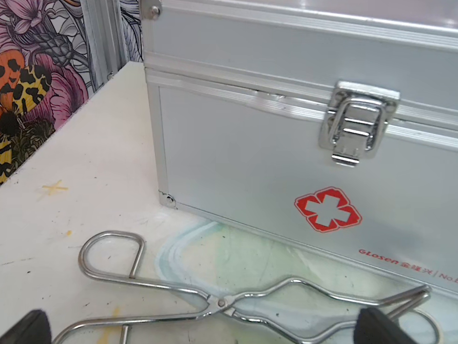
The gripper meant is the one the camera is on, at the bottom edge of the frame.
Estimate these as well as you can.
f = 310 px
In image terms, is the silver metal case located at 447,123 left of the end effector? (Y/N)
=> N
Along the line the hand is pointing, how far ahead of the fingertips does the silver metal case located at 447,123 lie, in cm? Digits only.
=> 7.6
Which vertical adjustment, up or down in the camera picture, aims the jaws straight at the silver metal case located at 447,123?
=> up
